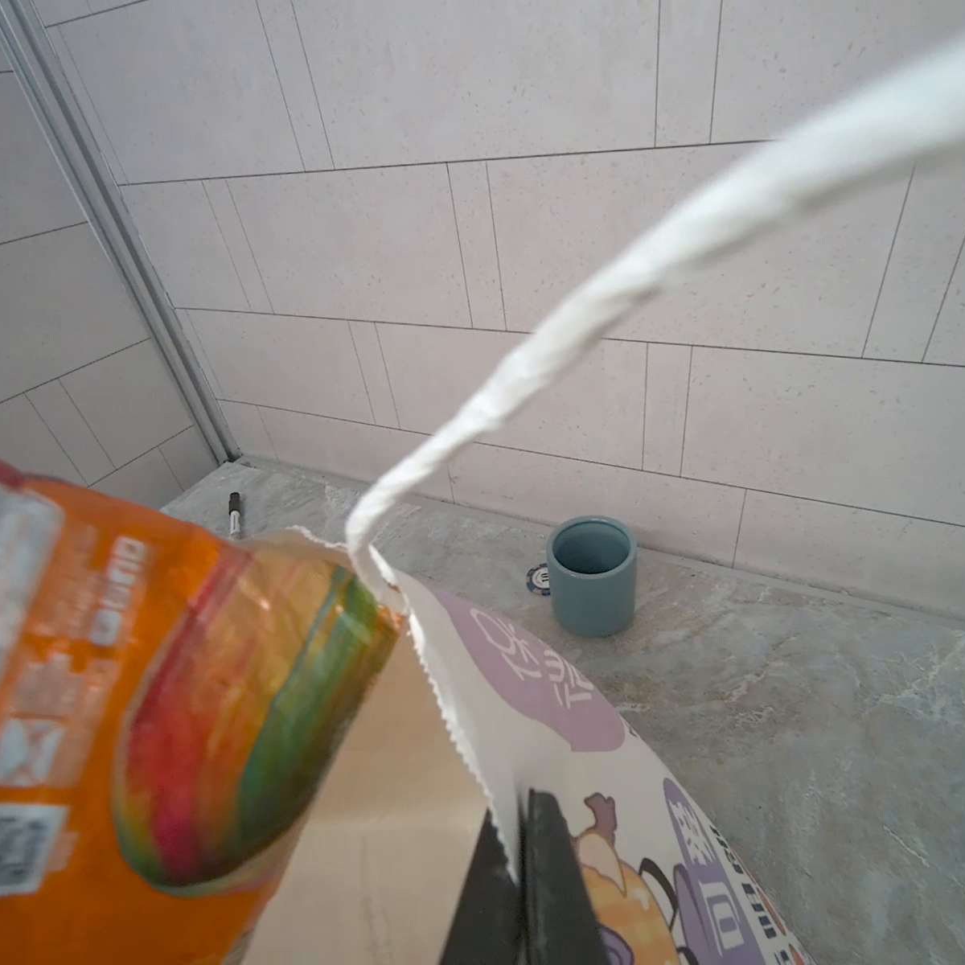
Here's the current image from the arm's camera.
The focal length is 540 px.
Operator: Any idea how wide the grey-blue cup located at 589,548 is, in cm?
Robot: Looks like 7.0 cm.
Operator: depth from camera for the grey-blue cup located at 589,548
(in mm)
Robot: I'd say 488 mm.
